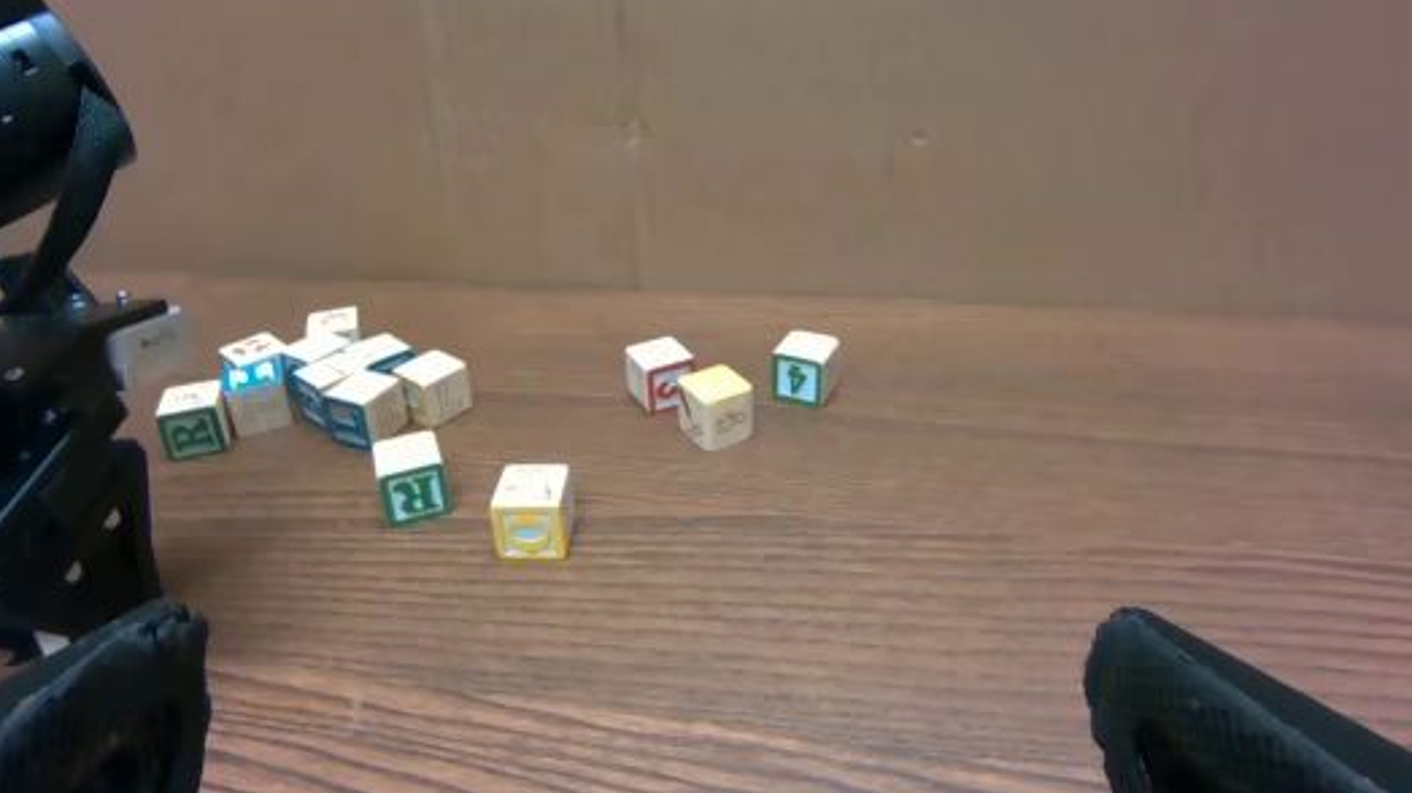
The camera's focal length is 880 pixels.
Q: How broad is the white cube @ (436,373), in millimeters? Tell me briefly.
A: From the image, the width of the white cube @ (436,373) is estimated at 35 mm.
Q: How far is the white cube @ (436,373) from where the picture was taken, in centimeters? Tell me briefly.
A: From the viewpoint of this photo, the white cube @ (436,373) is 48.5 cm away.
